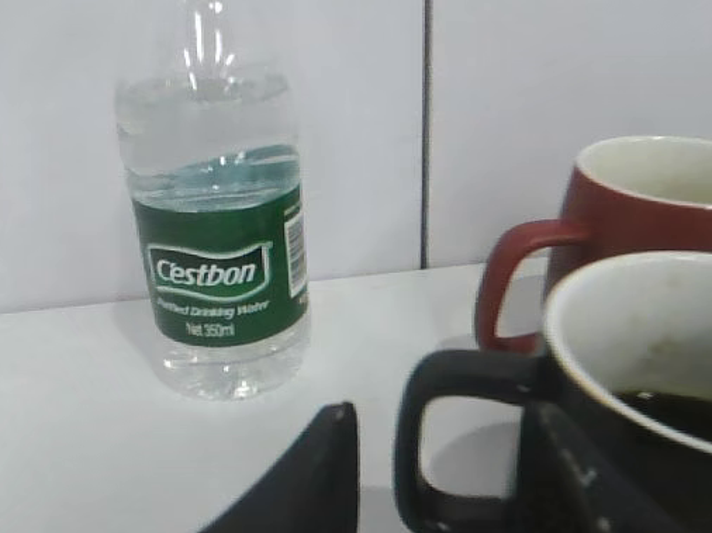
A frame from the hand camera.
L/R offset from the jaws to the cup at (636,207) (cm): right: 6.6
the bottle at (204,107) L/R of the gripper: left
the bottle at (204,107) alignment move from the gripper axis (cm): left: 7.2 and up: 4.3
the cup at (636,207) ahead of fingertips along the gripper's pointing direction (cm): 11.9
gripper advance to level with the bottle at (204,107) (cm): 12.2
